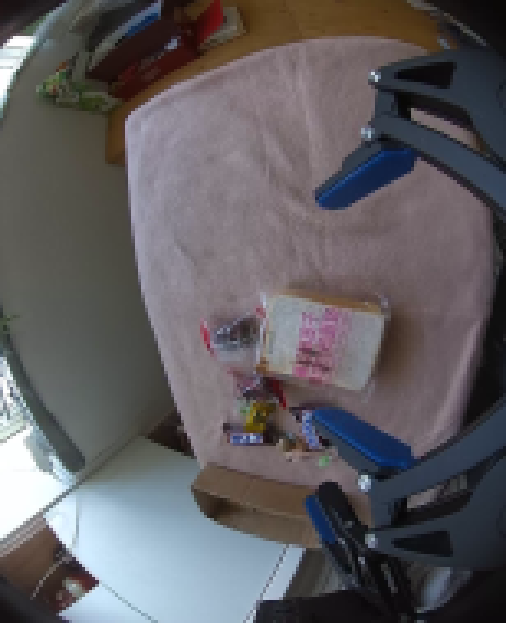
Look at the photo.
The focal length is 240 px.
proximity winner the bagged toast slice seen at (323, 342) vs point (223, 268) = The bagged toast slice seen at (323, 342).
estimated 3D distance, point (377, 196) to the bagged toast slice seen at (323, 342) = 131mm.
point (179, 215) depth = 249mm.
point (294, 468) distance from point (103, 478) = 637mm.
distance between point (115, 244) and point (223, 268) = 581mm.
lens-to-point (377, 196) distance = 161mm.
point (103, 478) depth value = 520mm.
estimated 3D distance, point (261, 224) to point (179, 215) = 99mm.
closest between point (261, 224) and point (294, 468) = Point (261, 224).
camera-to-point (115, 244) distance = 653mm.
